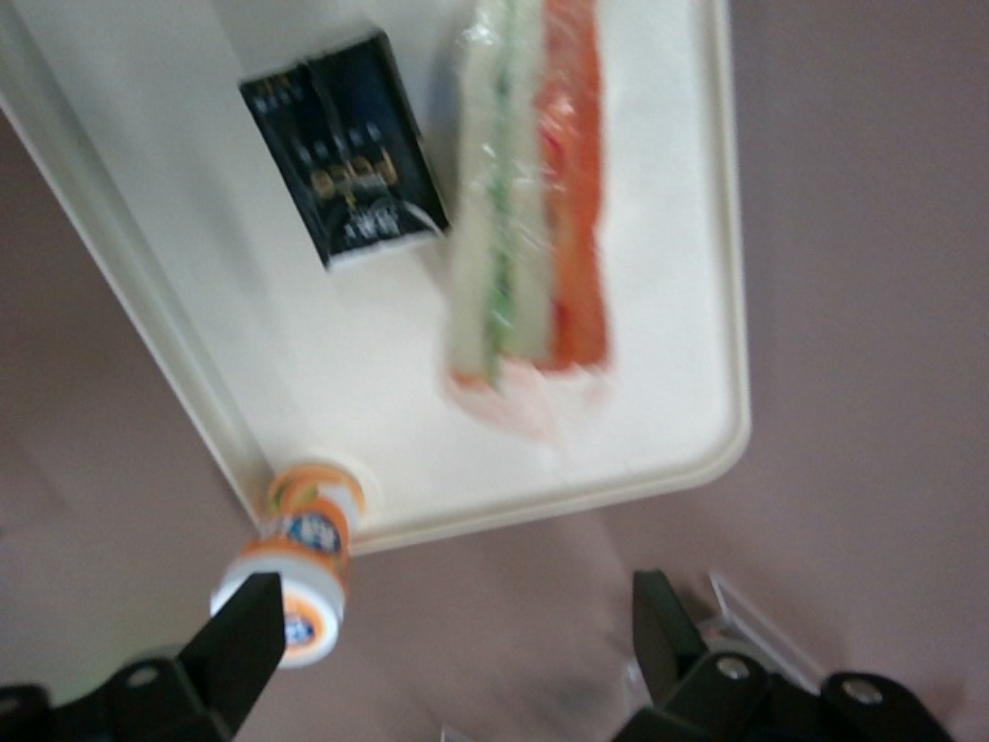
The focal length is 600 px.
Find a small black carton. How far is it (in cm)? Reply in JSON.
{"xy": [343, 147], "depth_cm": 21.4}
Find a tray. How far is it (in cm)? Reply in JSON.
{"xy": [665, 408], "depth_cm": 30.7}
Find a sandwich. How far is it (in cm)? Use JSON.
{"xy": [526, 203], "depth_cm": 19.9}
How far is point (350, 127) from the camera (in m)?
0.21
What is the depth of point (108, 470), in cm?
31.6
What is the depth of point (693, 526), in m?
0.35
